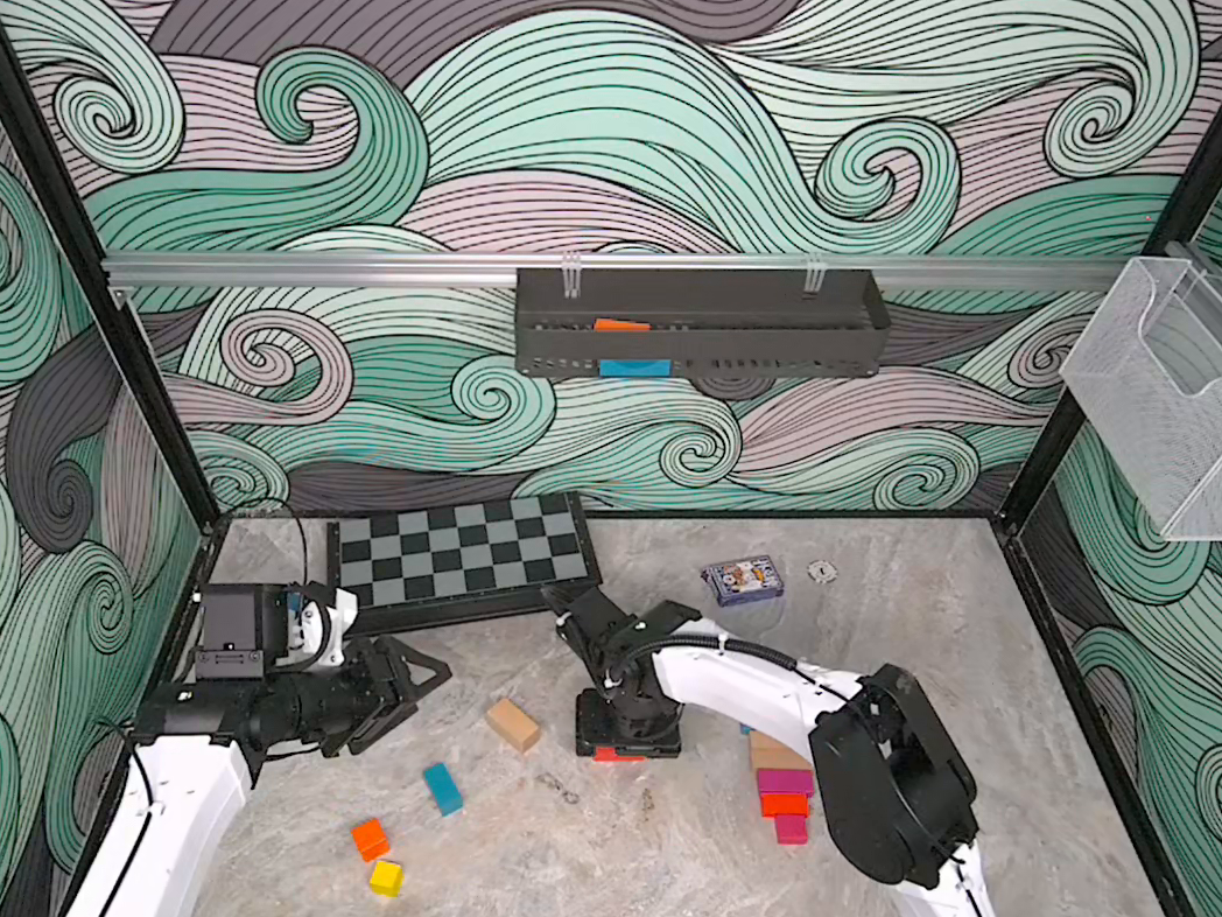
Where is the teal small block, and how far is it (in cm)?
(448, 796), 94.0 cm
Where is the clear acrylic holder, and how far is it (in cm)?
(1186, 397), 79.5 cm
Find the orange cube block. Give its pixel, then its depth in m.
(370, 839), 0.896 m
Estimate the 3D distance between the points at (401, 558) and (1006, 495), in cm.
88.2
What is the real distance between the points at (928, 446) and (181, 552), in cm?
107.2
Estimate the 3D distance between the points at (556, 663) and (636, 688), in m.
0.324
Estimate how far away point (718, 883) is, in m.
0.896
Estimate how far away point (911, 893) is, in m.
0.590
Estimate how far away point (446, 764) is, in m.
0.978
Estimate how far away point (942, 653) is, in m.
1.088
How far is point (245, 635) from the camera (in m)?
0.621
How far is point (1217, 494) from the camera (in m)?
0.787
